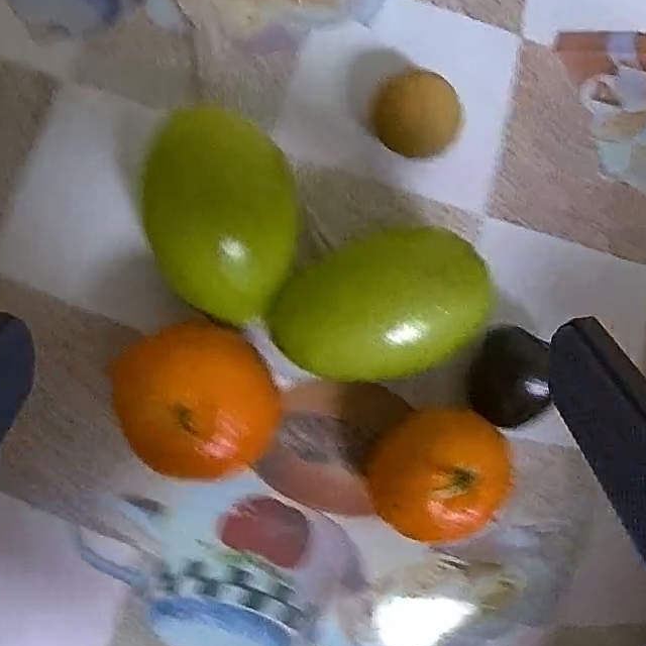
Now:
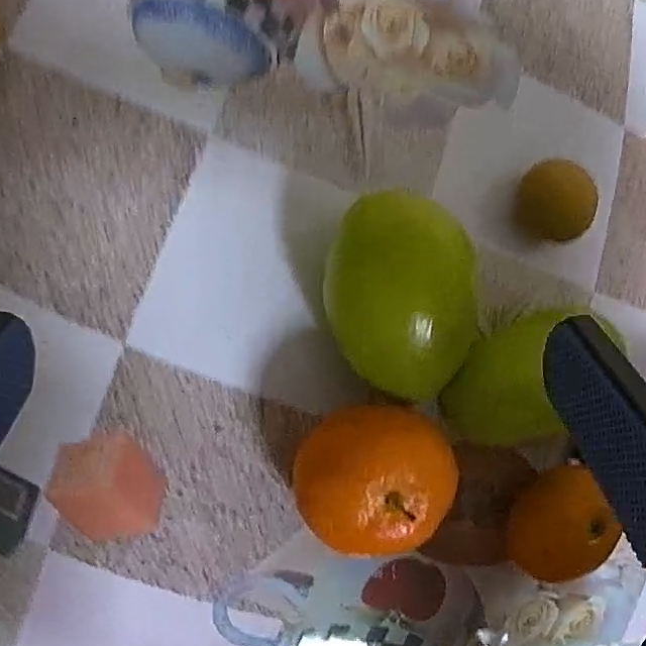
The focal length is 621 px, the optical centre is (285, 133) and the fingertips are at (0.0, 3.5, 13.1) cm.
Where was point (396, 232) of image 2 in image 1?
[203, 156]
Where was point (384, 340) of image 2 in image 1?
[198, 262]
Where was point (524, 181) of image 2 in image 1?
[384, 96]
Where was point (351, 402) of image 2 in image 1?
[175, 321]
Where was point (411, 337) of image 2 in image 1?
[223, 259]
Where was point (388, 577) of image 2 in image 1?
[243, 515]
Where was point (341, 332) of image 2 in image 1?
[161, 254]
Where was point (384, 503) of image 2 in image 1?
[173, 418]
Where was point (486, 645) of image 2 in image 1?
[373, 607]
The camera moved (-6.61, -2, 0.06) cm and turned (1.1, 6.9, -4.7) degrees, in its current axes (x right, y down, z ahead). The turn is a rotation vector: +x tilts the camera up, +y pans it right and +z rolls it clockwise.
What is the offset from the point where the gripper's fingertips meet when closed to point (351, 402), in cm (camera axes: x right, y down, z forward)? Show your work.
In image 1: (175, 321)
Lens distortion: large, but it has little effect on this depth
With the camera's turn undone = (175, 321) rotated by (-1.1, -6.9, 4.7) degrees = (79, 327)
Disparity in x = 79 - 351 = -272 px
Pixels from centre = 79 - 285 = -206 px
Depth = (focal length × move right - pixels from centre × move ahead) / disparity = (621 × (-6.61) - (-206) × 0.06) / (-272) = (-4104.81 - (-12.36)) / (-272) = -4092.45 / (-272) = 15.0 cm
Right of the camera ≈ 1.7 cm
Down from the camera ≈ 7.0 cm
Offset = (right, down, depth) - fingertips = (1.7, 7.0, 15.0) - (0.0, 3.5, 13.1) = (1.7, 3.5, 1.9) cm
Between the fingers? no
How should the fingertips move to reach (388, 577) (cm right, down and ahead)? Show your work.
In image 1: (243, 515)
Lens distortion: too large to triangulate
Estimated depth ≈ 14.1 cm
Right of the camera ≈ 2.9 cm
Down from the camera ≈ 12.5 cm
Offset = (right, down, depth) - fingertips = (2.9, 12.5, 14.1) - (0.0, 3.5, 13.1) = (2.9, 9.0, 1.0) cm
Between the fingers? no
